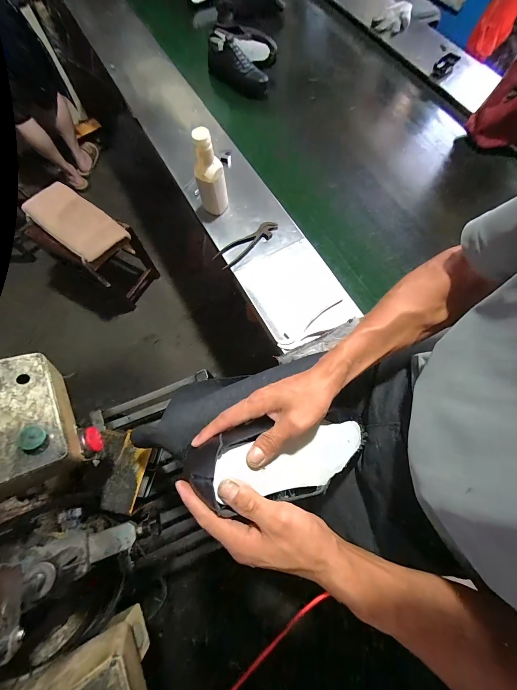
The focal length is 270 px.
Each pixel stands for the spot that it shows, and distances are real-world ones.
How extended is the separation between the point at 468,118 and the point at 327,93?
49.3 centimetres

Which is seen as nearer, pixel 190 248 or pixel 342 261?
pixel 342 261

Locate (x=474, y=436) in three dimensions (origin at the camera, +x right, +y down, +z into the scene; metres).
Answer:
(0.205, 0.086, 0.261)

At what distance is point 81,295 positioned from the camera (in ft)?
4.811

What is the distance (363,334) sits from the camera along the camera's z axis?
0.328 m

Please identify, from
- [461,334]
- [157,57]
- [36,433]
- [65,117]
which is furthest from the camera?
[65,117]

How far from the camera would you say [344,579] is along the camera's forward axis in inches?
10.13

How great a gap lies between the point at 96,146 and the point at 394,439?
7.998ft

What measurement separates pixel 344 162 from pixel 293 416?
100.9cm

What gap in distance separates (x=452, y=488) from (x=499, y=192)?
1.172 m

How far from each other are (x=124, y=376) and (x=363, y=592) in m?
1.446

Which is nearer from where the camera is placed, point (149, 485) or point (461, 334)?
point (461, 334)

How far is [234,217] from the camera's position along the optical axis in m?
0.750

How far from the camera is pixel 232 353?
140.8 centimetres

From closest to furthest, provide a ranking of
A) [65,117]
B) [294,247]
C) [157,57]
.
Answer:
[294,247] → [157,57] → [65,117]

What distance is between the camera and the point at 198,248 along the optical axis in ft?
4.310

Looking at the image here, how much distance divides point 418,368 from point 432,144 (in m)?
0.985

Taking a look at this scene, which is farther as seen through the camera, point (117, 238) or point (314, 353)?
point (117, 238)

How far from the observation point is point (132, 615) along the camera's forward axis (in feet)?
1.972

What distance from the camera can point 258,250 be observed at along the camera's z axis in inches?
28.38

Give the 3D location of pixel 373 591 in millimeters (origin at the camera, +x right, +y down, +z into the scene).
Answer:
(109, 231, 263)

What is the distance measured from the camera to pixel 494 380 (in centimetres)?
26.0

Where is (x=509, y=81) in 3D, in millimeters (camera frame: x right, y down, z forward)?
(738, -775, 774)
